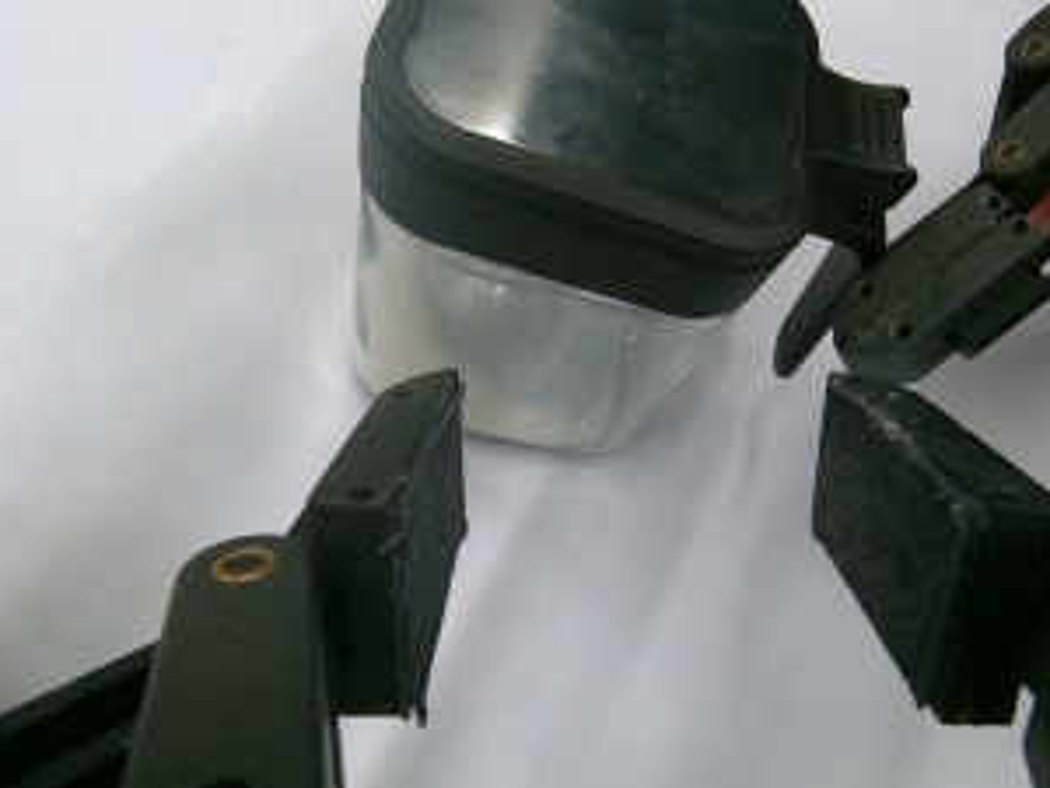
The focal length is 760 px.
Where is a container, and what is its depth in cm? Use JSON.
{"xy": [607, 169], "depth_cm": 11.2}
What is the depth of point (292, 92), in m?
0.215
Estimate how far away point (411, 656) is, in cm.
7.8
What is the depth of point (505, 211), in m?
0.114
